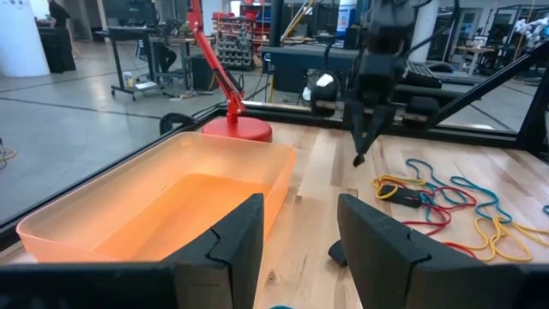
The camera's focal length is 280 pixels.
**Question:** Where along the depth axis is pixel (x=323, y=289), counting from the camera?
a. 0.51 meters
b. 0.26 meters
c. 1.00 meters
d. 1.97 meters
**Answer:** b. 0.26 meters

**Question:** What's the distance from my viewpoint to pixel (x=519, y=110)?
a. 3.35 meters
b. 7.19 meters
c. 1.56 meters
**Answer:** a. 3.35 meters

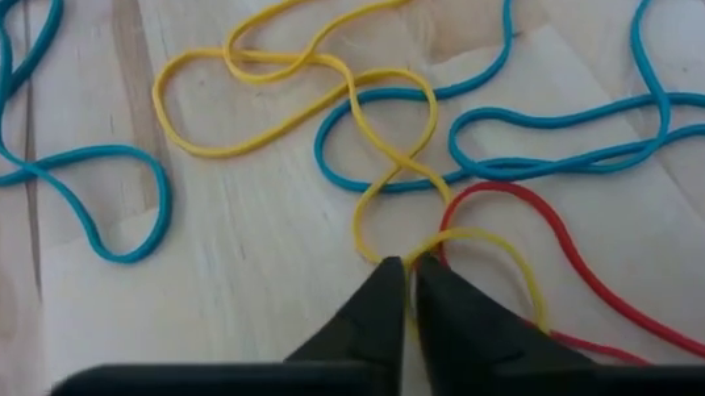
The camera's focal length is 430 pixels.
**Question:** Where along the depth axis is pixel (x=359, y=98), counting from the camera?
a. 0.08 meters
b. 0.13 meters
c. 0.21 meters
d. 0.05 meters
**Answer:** b. 0.13 meters

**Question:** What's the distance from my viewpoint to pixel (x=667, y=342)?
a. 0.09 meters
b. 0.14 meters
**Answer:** a. 0.09 meters

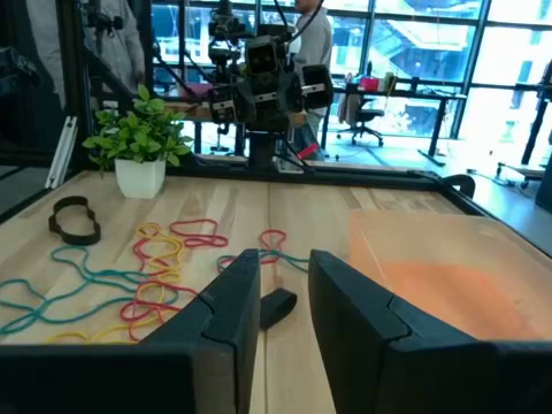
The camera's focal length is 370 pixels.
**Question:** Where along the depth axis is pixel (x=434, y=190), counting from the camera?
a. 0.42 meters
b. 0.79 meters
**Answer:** b. 0.79 meters

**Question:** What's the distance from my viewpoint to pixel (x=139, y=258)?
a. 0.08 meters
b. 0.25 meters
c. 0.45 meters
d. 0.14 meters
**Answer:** c. 0.45 meters

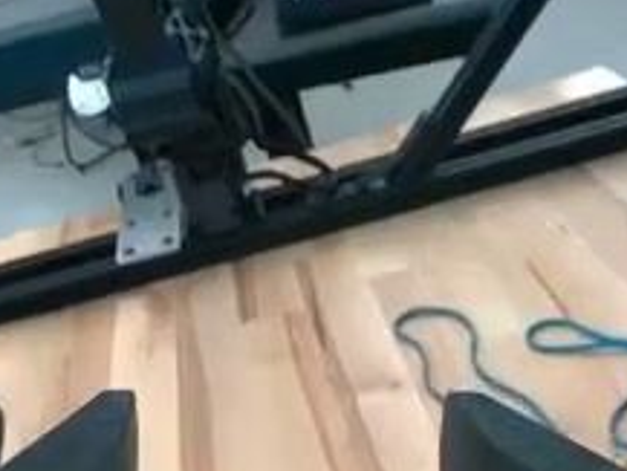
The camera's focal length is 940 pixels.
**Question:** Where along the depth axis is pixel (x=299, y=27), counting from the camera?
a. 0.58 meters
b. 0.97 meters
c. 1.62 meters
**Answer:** b. 0.97 meters

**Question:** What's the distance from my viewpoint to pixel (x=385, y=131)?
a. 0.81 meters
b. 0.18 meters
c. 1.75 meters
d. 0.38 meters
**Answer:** a. 0.81 meters

